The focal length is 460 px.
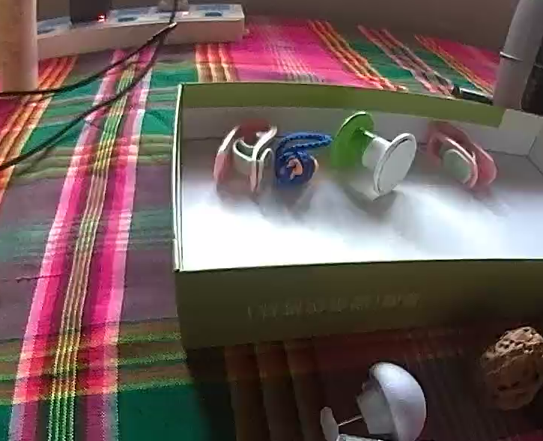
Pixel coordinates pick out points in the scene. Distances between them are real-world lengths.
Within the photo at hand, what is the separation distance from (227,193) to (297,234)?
0.140 ft

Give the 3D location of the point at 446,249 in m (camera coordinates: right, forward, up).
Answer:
(0.080, 0.203, -0.012)

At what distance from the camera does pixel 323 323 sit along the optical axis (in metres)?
0.151

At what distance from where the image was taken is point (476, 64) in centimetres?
50.8

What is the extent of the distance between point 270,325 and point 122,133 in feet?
0.563

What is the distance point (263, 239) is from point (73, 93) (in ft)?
0.728

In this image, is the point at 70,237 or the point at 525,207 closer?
the point at 70,237

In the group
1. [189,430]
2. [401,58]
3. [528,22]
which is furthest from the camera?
[401,58]

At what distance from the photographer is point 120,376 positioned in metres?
0.141

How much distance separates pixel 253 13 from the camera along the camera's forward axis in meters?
0.591

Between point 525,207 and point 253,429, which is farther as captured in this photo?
point 525,207

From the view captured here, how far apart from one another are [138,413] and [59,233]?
10.1 centimetres

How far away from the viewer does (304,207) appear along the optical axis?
0.709ft

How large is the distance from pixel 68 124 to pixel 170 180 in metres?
0.094

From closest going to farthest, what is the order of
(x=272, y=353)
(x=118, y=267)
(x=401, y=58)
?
(x=272, y=353), (x=118, y=267), (x=401, y=58)

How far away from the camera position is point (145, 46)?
1.236 ft

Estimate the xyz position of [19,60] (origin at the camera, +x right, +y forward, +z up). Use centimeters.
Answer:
(-19.5, 30.6, 13.4)

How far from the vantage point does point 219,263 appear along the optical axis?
0.183 metres

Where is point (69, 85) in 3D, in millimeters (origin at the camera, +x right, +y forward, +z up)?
(-159, 329, 112)

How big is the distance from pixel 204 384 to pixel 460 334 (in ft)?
0.325

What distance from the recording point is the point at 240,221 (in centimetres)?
20.4

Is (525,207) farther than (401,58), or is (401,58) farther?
(401,58)

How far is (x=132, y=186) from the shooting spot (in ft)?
0.733
